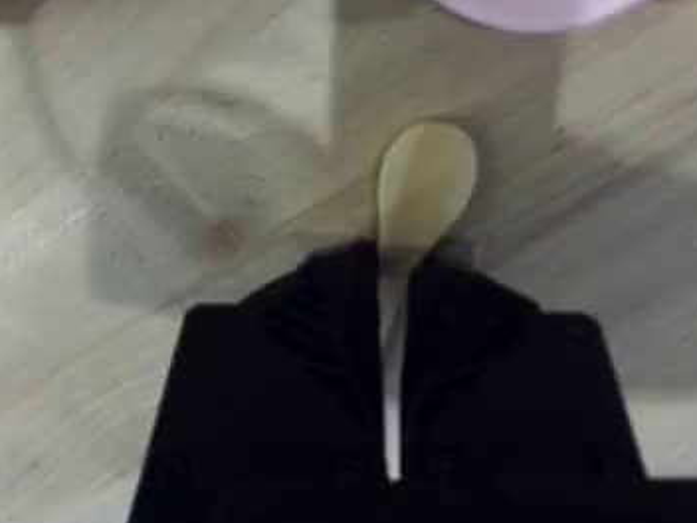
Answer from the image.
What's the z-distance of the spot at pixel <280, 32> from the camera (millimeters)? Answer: 181 mm.
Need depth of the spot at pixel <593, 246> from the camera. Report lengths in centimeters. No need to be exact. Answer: 20 cm.
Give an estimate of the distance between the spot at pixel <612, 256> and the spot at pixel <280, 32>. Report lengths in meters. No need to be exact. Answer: 0.11 m.
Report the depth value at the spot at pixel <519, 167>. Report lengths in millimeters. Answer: 193 mm.
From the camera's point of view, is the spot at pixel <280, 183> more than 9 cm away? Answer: Yep.
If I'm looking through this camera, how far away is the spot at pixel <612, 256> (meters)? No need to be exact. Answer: 0.20 m.
